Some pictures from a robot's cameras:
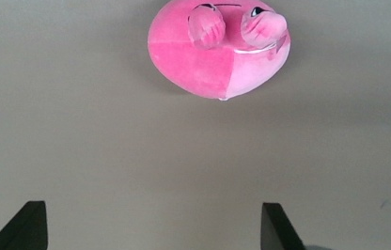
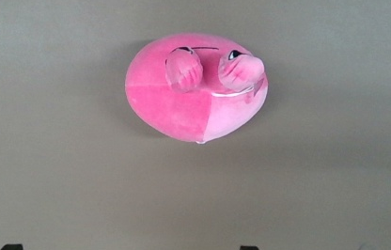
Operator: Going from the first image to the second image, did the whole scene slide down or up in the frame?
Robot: down
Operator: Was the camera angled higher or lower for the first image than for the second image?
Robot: lower
